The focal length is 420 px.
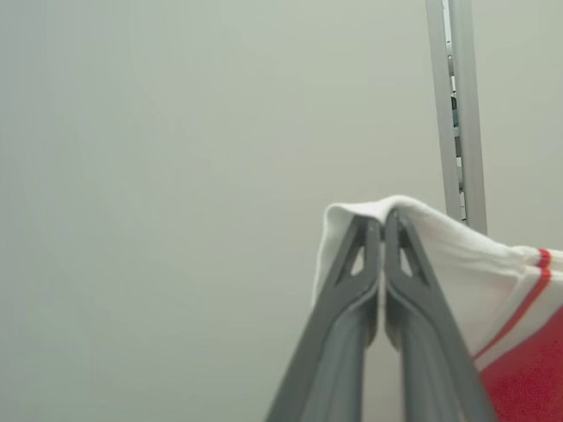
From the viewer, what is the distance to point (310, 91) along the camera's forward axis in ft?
2.314

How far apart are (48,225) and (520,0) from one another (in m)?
0.887

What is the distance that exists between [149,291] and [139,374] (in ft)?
0.502

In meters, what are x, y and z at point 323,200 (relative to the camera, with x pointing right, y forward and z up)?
(0.074, 0.732, 0.018)

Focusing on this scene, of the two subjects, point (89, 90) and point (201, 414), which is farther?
point (201, 414)

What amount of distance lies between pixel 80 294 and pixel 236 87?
1.404 ft

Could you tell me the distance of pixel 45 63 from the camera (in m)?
0.690

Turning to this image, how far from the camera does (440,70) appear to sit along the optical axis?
69.8 cm

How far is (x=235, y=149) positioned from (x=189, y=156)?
0.075 meters

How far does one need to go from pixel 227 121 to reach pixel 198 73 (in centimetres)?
8.5

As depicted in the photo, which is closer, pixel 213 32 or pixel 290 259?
pixel 213 32

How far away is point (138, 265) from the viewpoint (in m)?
0.756

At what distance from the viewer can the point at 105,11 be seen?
67.7 centimetres

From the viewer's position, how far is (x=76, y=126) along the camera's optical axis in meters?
0.711

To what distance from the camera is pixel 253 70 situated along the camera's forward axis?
2.291 ft

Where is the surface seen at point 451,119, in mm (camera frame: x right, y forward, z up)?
(307, 716, 167)

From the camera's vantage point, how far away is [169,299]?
0.768m

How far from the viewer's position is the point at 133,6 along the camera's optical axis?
26.65 inches

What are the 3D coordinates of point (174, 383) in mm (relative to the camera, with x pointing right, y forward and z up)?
(-186, 798, -307)

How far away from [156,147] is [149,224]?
12.8 cm
